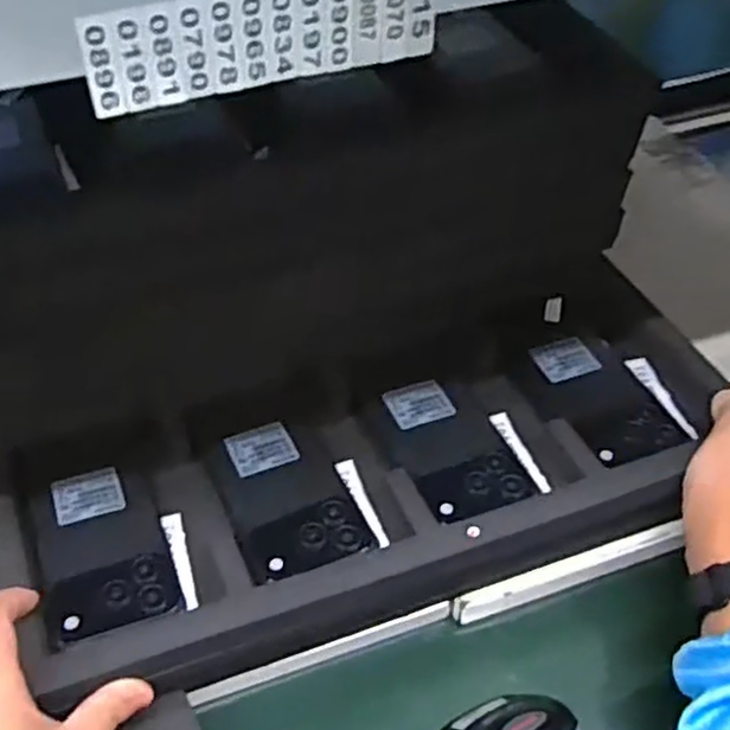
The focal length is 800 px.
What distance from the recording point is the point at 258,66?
0.29 metres

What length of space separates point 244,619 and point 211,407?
16.6 cm

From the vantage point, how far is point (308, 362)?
1.887 feet

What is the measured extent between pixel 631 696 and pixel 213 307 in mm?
379

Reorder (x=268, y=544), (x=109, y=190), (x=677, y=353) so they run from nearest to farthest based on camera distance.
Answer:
1. (x=268, y=544)
2. (x=109, y=190)
3. (x=677, y=353)

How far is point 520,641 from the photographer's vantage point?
51.2 cm

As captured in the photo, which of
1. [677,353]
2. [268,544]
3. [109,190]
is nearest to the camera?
[268,544]

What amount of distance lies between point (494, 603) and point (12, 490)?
0.31 m

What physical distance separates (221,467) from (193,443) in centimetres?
2.8

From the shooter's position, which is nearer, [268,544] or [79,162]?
[268,544]

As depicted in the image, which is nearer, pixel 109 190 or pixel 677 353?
pixel 109 190

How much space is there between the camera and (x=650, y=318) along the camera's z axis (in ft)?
2.04

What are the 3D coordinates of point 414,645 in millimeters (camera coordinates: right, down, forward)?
(33, 188, 510)

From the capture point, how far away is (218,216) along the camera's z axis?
55.3 cm

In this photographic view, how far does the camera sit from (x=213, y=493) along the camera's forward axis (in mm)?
489

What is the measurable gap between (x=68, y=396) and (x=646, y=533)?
391mm

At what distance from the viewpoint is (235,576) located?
433 millimetres

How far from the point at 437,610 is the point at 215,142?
339 millimetres

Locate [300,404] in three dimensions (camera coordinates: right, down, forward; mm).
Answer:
(-46, 31, 558)

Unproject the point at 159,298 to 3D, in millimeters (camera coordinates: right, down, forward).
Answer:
(-135, -40, 528)

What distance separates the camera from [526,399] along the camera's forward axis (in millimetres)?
569

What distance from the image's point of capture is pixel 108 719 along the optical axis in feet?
1.25
